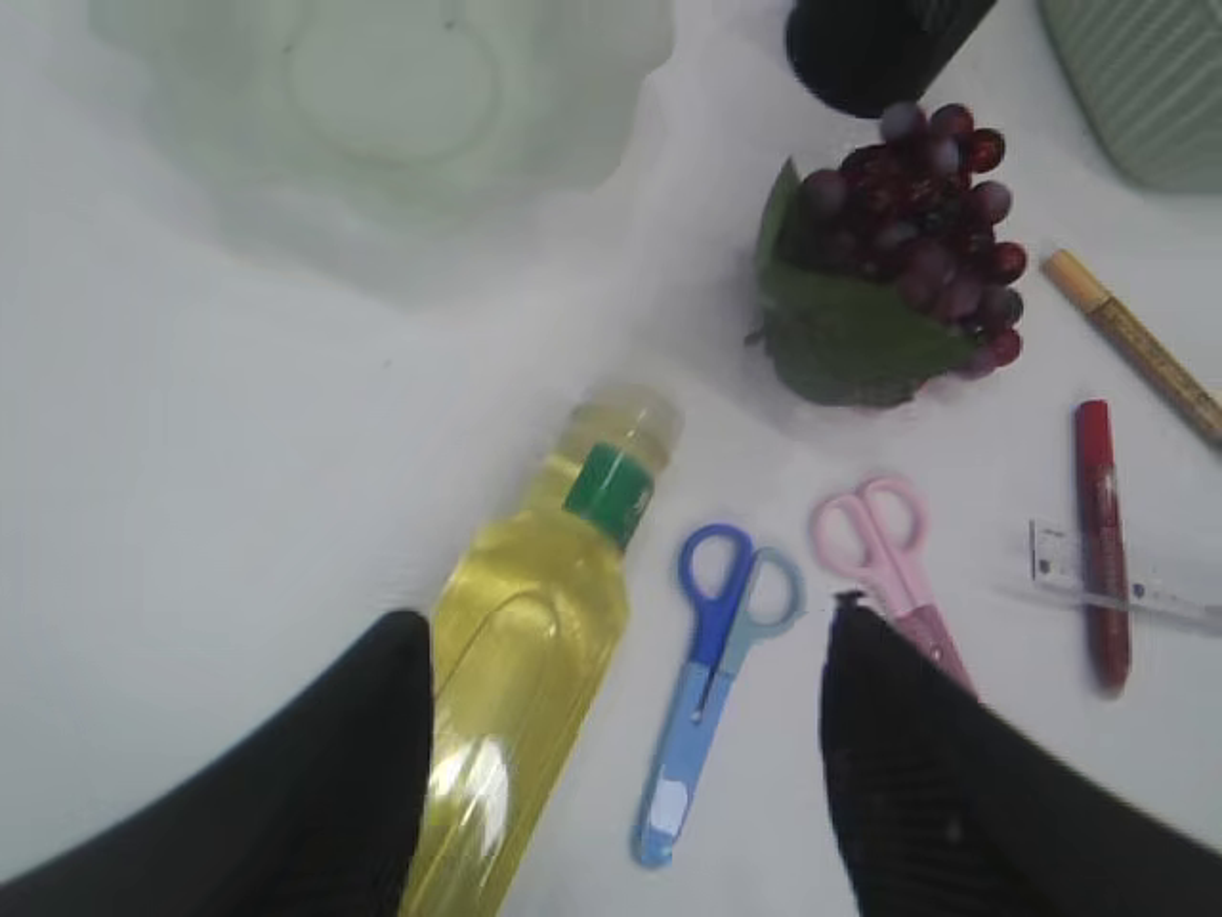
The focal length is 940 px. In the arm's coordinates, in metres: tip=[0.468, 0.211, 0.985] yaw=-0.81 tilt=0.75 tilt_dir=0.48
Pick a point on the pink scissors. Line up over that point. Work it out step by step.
Pink scissors: at (888, 562)
Spot straight below the gripper: (476, 727)
Error right in the picture ≈ 0.168 m
Error up in the picture ≈ 0.068 m
Picture right, in the arm's axes = (cos(yaw), sin(yaw)) = (cos(-0.81), sin(-0.81)) = (0.689, -0.724)
Picture up, in the arm's axes = (-sin(yaw), cos(yaw)) = (0.724, 0.689)
Move = error right × picture right + error up × picture up = 0.168 × (0.689, -0.724) + 0.068 × (0.724, 0.689) = (0.165, -0.075) m
New position = tip + move = (0.468, 0.211) + (0.165, -0.075) = (0.633, 0.136) m
Length of the move = √(0.165² + (-0.075)²) = 0.181 m
Lined up before moving (within 0.02 m)? 0.181 ≥ 0.02, so no
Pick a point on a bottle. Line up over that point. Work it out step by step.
Bottle: at (526, 669)
Spot straight below the gripper: (476, 727)
Error right in the picture ≈ 0.014 m
Error up in the picture ≈ 0.016 m
Picture right, in the arm's axes = (cos(yaw), sin(yaw)) = (cos(-0.81), sin(-0.81)) = (0.689, -0.724)
Picture up, in the arm's axes = (-sin(yaw), cos(yaw)) = (0.724, 0.689)
Move = error right × picture right + error up × picture up = 0.014 × (0.689, -0.724) + 0.016 × (0.724, 0.689) = (0.021, 0.001) m
New position = tip + move = (0.468, 0.211) + (0.021, 0.001) = (0.489, 0.212) m
Length of the move = √(0.021² + 0.001²) = 0.021 m
Lined up before moving (within 0.02 m)? 0.021 ≥ 0.02, so no
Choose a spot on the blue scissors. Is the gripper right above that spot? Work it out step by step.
Blue scissors: at (707, 669)
Spot straight below the gripper: (476, 727)
Error right in the picture ≈ 0.090 m
Error up in the picture ≈ 0.023 m
Picture right, in the arm's axes = (cos(yaw), sin(yaw)) = (cos(-0.81), sin(-0.81)) = (0.689, -0.724)
Picture up, in the arm's axes = (-sin(yaw), cos(yaw)) = (0.724, 0.689)
Move = error right × picture right + error up × picture up = 0.090 × (0.689, -0.724) + 0.023 × (0.724, 0.689) = (0.079, -0.049) m
New position = tip + move = (0.468, 0.211) + (0.079, -0.049) = (0.547, 0.162) m
Length of the move = √(0.079² + (-0.049)²) = 0.093 m
Lined up (within 0.02 m)? 0.093 ≥ 0.02, so no
